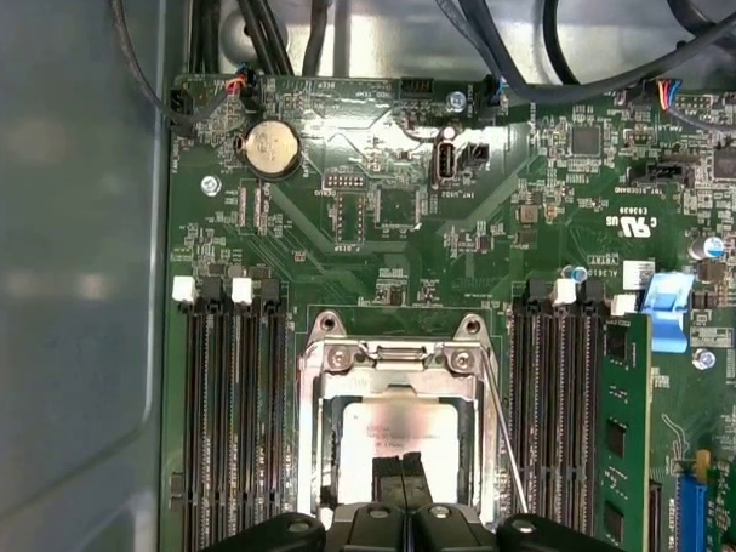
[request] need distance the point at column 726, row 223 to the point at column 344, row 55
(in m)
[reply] 0.170 m
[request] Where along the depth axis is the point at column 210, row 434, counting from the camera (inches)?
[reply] 7.1 in
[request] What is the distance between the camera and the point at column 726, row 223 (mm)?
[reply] 189 mm
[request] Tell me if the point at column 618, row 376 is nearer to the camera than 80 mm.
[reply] Nope
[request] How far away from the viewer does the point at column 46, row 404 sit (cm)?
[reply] 11.9 cm
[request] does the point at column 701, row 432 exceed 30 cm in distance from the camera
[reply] Nope
